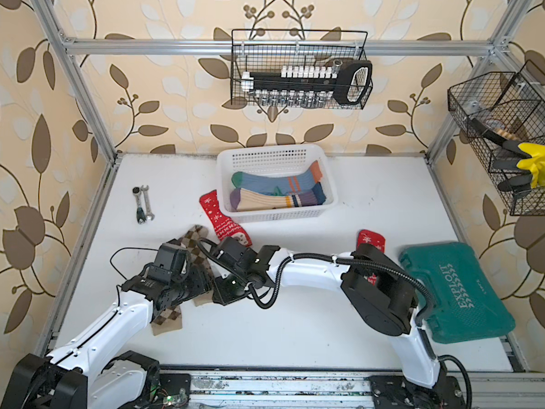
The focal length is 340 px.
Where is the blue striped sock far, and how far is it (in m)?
(312, 174), 1.095 m
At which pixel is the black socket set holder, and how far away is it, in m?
(351, 80), 0.851 m
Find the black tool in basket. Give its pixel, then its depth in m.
(521, 180), 0.646 m
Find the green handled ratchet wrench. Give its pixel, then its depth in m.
(141, 217), 1.043 m
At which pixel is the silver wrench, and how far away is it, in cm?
(144, 189), 113.3 cm
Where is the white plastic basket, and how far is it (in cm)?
(255, 183), 112.9 cm
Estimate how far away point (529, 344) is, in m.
0.837
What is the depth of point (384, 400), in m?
0.739
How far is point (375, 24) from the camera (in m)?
0.899
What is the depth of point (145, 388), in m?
0.650
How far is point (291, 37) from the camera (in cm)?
93.2
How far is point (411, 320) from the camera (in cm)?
54.9
